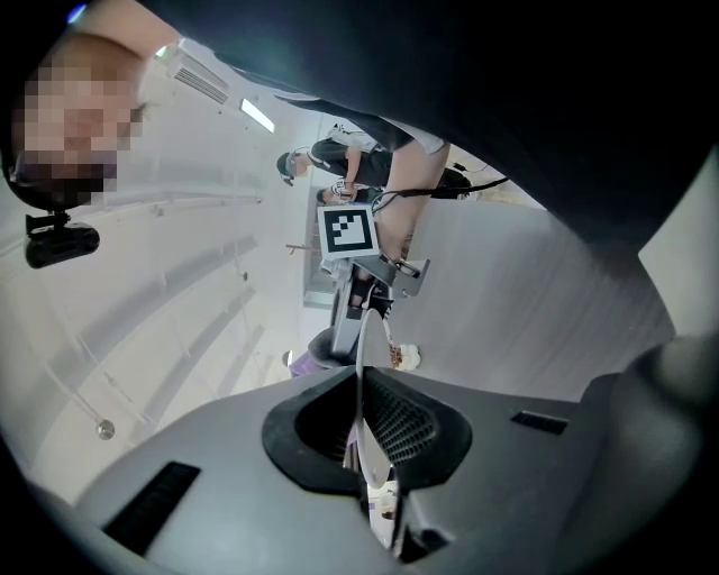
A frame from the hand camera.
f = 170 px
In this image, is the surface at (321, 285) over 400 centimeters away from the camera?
Yes.
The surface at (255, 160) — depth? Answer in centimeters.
320 centimeters.
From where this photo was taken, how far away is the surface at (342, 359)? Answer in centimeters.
22 centimeters.
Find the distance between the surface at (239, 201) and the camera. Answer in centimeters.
297 centimeters.
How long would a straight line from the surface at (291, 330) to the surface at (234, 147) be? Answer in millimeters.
5531 millimeters.
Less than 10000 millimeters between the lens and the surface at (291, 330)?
Yes.
